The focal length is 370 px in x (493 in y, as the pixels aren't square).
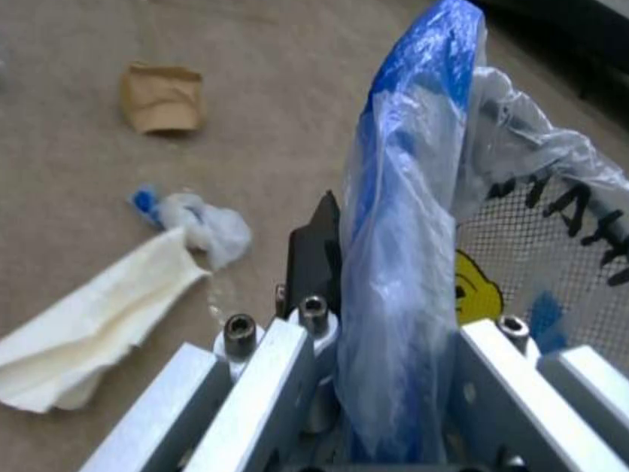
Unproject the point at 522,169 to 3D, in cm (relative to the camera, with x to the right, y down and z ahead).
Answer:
(10.3, -2.5, 17.9)

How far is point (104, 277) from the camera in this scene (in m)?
0.452

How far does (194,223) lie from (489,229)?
0.443m

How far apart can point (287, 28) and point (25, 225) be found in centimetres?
95.6

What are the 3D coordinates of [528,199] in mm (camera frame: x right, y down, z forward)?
(111, -14, 187)

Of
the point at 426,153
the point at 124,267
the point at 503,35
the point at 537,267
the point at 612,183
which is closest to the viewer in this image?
the point at 426,153

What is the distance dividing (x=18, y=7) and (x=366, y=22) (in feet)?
3.928

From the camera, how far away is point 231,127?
2.614 feet

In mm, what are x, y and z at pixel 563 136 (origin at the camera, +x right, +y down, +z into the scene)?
(117, -35, 170)

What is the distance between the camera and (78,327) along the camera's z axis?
0.413 metres

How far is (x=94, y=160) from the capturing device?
61.9 cm

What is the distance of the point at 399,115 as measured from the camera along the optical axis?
99 mm

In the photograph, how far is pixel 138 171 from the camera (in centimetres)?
63.6

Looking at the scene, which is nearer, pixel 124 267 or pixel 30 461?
pixel 30 461

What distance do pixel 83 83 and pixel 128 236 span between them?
0.350 m

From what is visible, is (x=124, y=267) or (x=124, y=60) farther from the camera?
(x=124, y=60)

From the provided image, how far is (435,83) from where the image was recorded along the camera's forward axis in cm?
10.1

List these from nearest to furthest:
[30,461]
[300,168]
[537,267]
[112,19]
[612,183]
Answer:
[612,183], [537,267], [30,461], [300,168], [112,19]

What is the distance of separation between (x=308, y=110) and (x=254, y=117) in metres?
0.164

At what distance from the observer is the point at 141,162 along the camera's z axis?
2.137ft

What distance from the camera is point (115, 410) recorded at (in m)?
0.410

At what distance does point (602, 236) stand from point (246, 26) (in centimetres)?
114.8

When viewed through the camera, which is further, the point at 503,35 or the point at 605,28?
the point at 503,35
